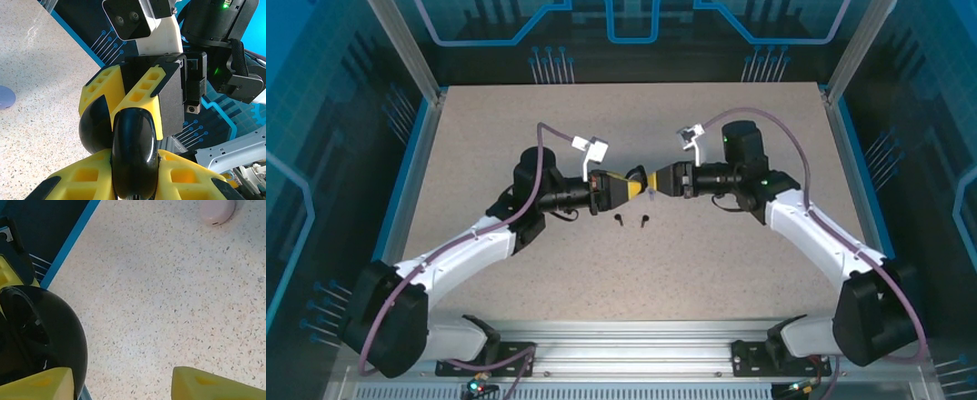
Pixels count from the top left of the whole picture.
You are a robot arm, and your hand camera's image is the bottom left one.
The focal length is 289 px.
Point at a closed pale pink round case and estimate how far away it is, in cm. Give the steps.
Pixel: (217, 207)
Edges: (201, 207), (235, 207)
Apparent size = 235 - 201 = 34 px
Actual size ≈ 4.5 cm
Distance = focal length × actual size / apparent size = 289 × 4.5 / 34 = 38.2 cm
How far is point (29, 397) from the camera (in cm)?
7.0
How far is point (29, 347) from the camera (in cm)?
10.1
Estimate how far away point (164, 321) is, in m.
0.393
